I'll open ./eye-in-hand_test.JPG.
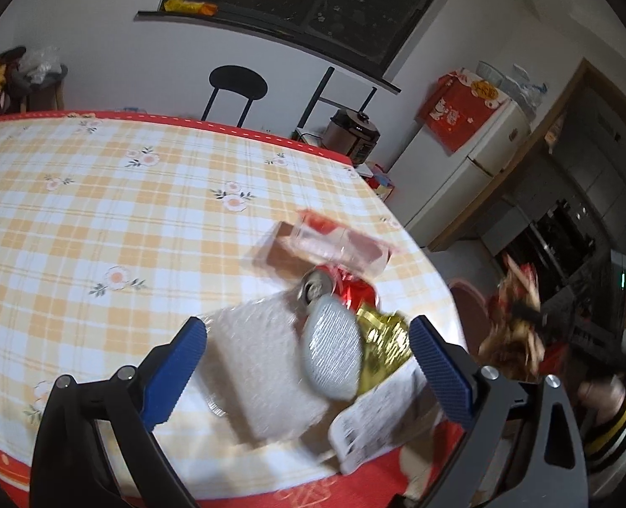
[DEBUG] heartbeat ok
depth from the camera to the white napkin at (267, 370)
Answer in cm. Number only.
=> 18.3
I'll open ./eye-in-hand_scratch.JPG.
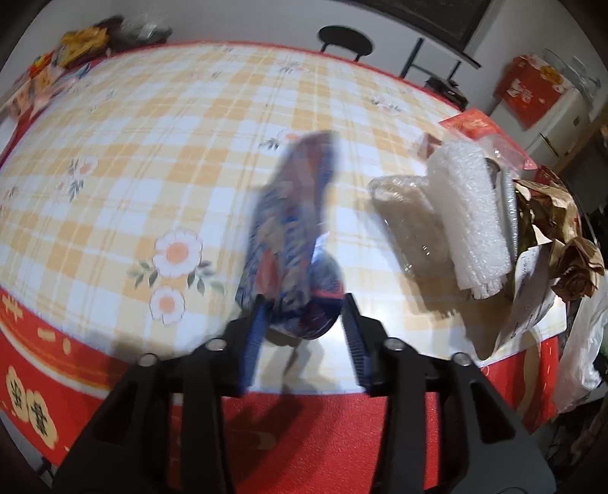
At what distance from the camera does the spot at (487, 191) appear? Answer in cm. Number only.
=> 14.4
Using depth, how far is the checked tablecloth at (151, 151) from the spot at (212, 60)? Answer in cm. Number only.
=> 28.1
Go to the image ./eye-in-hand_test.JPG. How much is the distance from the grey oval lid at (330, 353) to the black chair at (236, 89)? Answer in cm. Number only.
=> 99.5
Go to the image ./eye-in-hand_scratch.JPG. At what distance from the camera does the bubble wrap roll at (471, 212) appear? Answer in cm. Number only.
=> 14.0
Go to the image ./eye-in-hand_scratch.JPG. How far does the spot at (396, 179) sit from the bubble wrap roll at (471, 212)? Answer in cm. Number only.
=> 9.4
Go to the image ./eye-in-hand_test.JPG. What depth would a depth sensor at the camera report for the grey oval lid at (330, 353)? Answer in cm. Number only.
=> 21.2
